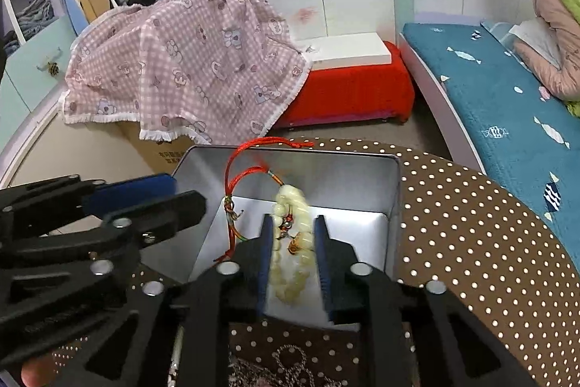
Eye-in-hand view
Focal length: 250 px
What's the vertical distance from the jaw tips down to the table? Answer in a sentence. I'd estimate 5.1 cm.
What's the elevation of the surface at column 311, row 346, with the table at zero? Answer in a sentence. It's 0.0 cm up.
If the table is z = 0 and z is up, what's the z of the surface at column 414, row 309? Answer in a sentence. It's 8.6 cm up.
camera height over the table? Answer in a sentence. It's 17.0 cm up.
